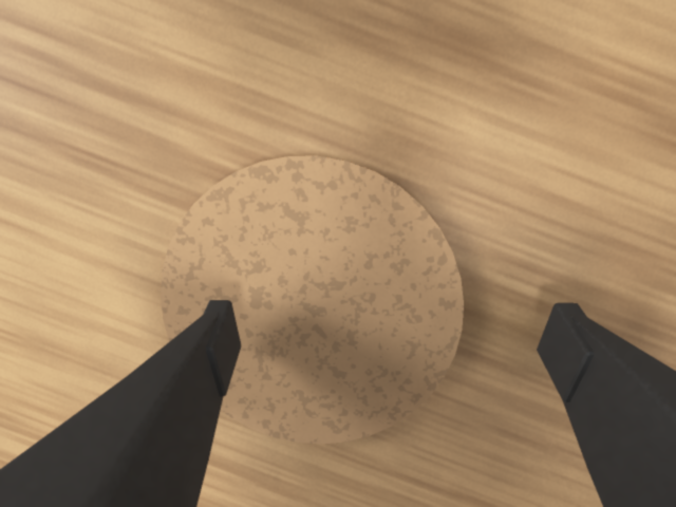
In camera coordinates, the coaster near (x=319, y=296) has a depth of 4 inches.
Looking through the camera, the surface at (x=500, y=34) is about 4 inches away.
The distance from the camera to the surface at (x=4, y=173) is 4 inches.
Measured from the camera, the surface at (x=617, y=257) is 4 inches away.
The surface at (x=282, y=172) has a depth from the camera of 4 inches.
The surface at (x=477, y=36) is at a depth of 4 inches.
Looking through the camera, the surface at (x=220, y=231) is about 4 inches away.
